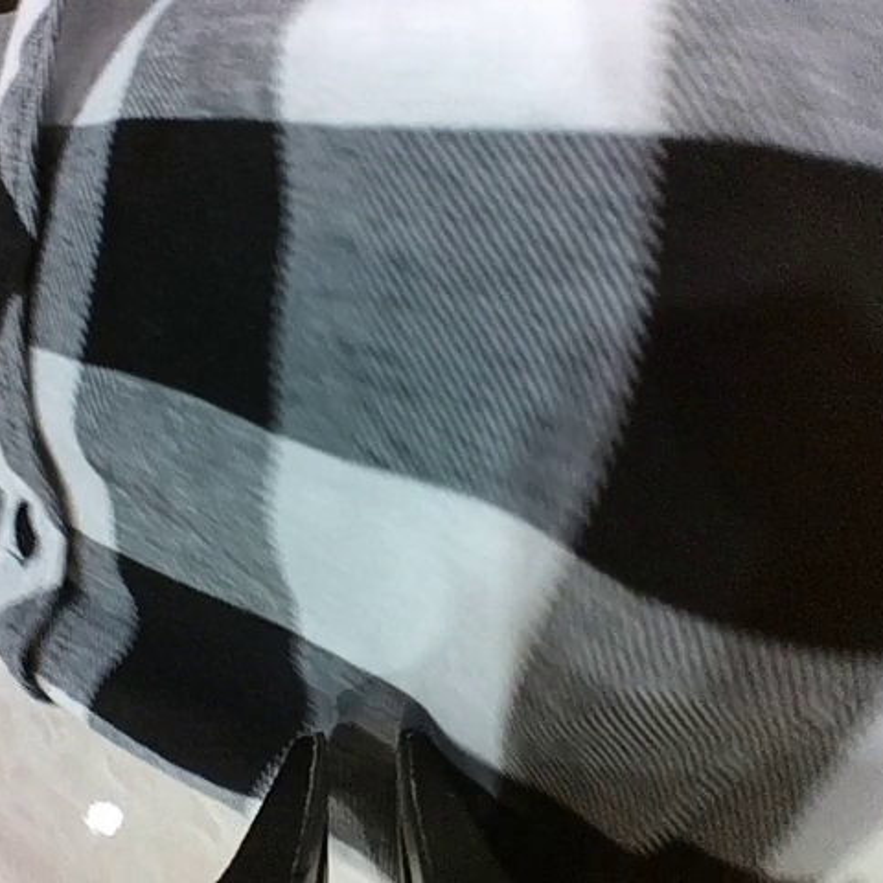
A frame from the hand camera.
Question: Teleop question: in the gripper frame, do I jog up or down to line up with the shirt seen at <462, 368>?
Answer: up

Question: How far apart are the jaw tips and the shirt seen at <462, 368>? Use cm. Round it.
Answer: 7

